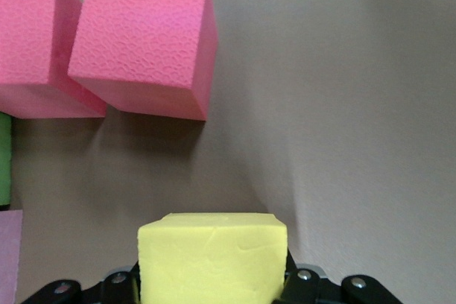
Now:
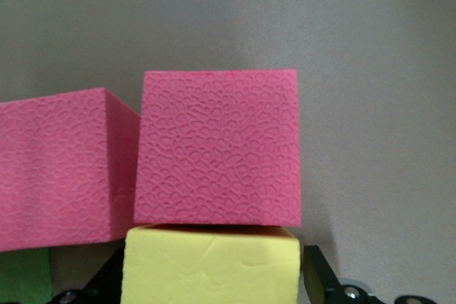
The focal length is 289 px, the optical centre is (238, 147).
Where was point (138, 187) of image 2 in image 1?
[74, 50]
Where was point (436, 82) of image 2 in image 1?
[352, 27]
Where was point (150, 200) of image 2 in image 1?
[81, 60]
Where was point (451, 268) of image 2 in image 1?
[336, 174]
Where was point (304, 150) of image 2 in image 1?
[233, 69]
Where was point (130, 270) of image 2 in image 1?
moved
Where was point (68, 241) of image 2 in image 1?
[15, 81]
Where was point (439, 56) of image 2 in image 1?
[358, 6]
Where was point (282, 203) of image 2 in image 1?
[179, 71]
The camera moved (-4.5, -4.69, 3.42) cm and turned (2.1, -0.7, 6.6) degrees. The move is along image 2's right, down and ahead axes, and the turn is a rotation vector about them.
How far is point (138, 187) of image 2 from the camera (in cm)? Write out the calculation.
Same point in image 1: (74, 50)
Lens distortion: small
With the camera's turn undone = (74, 50) rotated by (-2.1, 0.7, -6.6) degrees = (71, 81)
Disparity in y = 81 - 187 = -106 px
Pixels from centre = 81 - 147 = -66 px
Depth = (focal length * move down - pixels from centre * move ahead) / disparity = (289 * (-4.69) - (-66) * 3.42) / (-106) = (-1355.41 - (-225.72)) / (-106) = -1129.69 / (-106) = 10.7 cm
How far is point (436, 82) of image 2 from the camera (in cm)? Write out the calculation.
Same point in image 1: (352, 27)
Lens distortion: small
With the camera's turn undone = (352, 27) rotated by (-2.1, 0.7, -6.6) degrees = (341, 26)
Disparity in x = 341 - 436 = -95 px
Pixels from centre = 341 - 238 = 103 px
Depth = (focal length * move right - pixels from centre * move ahead) / disparity = (289 * (-4.5) - 103 * 3.42) / (-95) = (-1300.5 - 352.26) / (-95) = -1652.76 / (-95) = 17.4 cm
